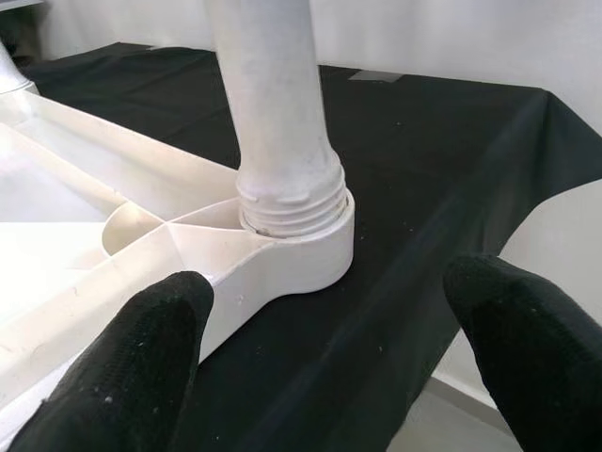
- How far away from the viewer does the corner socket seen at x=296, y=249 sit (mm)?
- 187 millimeters
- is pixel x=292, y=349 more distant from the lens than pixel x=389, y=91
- No
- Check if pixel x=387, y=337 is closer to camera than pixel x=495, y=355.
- No
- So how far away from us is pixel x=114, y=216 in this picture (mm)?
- 234 millimeters
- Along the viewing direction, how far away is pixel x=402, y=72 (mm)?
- 498 millimeters
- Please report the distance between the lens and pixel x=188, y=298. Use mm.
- 85 millimeters
